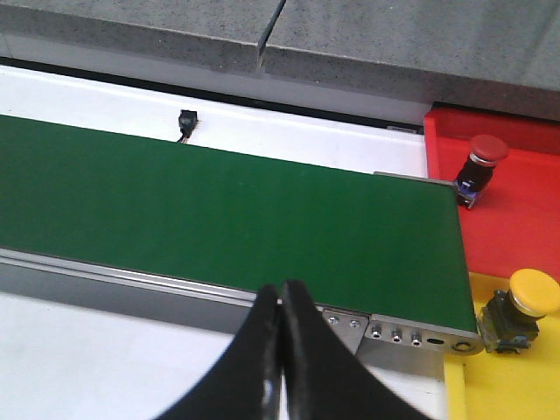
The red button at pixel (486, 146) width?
Just about 36 mm.
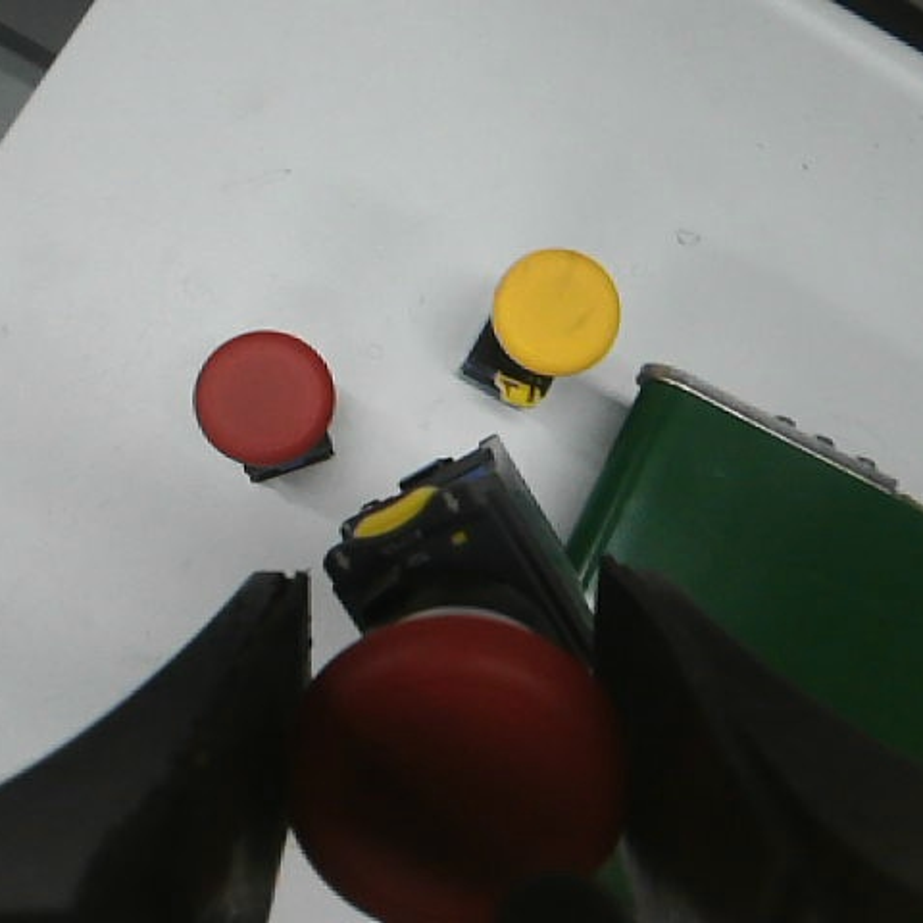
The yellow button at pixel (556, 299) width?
Just about 37 mm.
